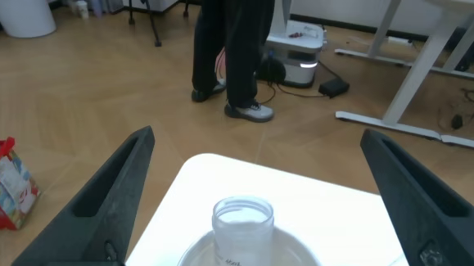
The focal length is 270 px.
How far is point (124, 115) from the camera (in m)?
1.46
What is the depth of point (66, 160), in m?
1.21
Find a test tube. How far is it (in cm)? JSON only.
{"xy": [242, 213], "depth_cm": 16.0}
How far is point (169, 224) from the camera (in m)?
0.24
